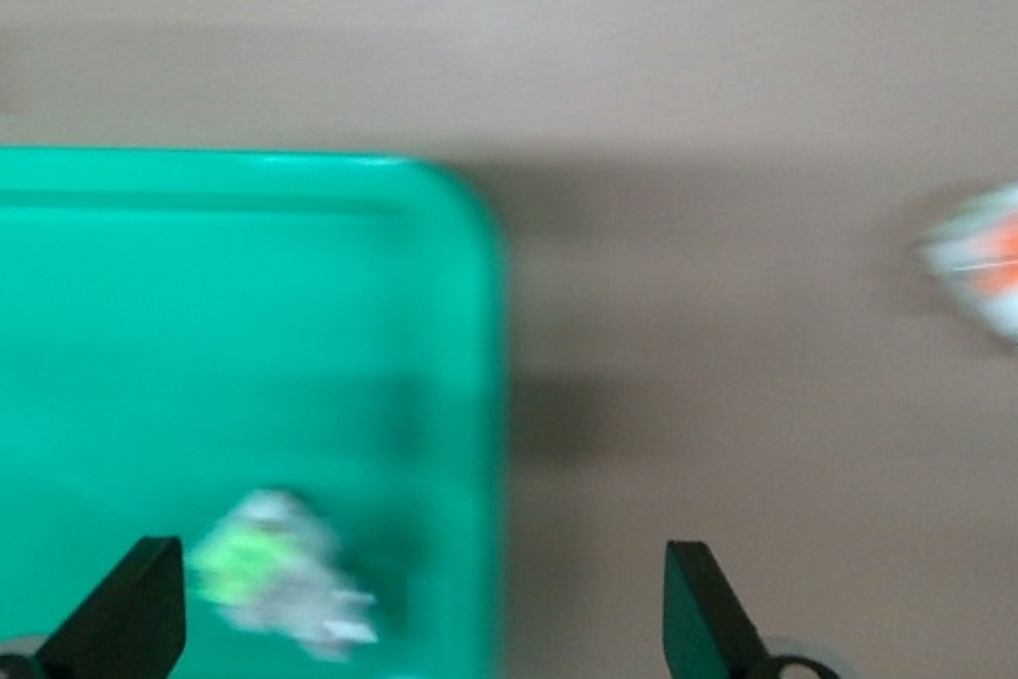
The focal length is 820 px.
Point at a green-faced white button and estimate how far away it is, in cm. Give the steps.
Position in the image: (281, 564)
Endpoints: (222, 519), (354, 650)
Apparent size = sqrt((354 - 222)^2 + (650 - 519)^2) = 186 px
Real size ≈ 7.6 cm
Distance = focal length * real size / apparent size = 820 * 7.6 / 186 = 33.5 cm
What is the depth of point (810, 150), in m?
0.280
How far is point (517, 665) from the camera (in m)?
0.336
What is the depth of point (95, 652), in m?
0.116
